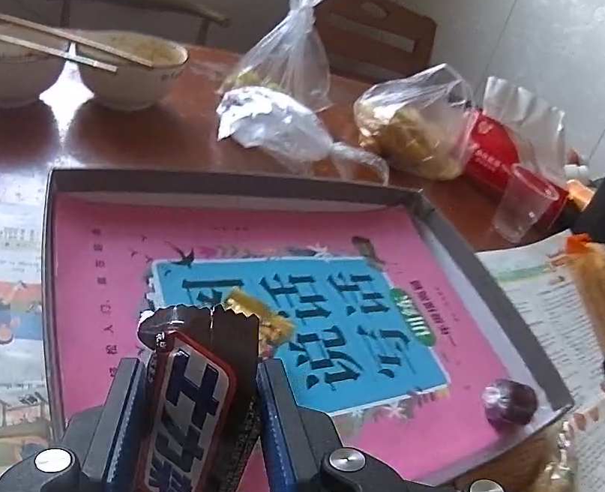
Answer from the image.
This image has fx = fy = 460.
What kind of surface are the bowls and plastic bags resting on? They are on a shiny reddish-brown table.
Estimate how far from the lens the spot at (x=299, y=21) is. Roughly 48.7 cm.
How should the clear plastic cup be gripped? Gently, so it isn't crushed.
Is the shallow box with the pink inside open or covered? It is open, with its inside showing.
